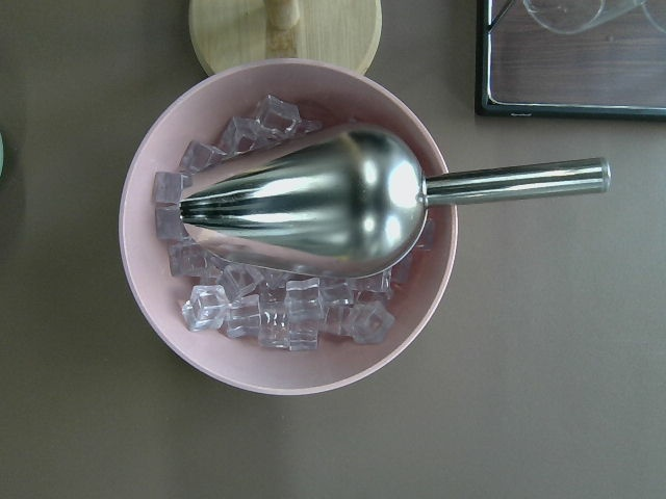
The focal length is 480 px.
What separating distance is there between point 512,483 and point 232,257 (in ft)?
0.93

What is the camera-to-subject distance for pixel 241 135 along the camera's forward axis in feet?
1.04

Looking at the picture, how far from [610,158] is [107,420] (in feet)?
1.47

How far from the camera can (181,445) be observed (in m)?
0.38

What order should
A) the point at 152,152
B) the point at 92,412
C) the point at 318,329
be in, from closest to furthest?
1. the point at 152,152
2. the point at 318,329
3. the point at 92,412

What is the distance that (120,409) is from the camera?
0.38 m

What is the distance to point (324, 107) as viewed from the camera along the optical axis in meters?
0.32

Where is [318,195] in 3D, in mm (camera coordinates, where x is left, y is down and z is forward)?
(9, -29, 272)

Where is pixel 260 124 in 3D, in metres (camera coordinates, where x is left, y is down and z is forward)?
(0.049, -0.083, 0.323)

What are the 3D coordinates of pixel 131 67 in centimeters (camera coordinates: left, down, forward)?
(16.1, -14.4, 38.2)

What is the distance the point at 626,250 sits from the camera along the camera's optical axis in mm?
383

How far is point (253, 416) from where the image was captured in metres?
0.38

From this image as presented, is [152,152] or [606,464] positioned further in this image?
[606,464]

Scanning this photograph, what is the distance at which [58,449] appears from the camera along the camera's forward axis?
37.5cm

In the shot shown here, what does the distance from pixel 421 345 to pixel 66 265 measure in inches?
11.32

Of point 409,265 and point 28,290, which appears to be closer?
point 409,265

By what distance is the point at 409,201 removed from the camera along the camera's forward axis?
268 millimetres

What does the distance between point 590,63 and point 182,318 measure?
0.36m

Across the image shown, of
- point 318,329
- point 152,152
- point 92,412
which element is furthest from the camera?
point 92,412

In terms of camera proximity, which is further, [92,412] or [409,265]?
[92,412]

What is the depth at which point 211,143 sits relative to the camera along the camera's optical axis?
33.2 cm

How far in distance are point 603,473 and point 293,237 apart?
1.034ft

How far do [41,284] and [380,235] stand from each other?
280mm
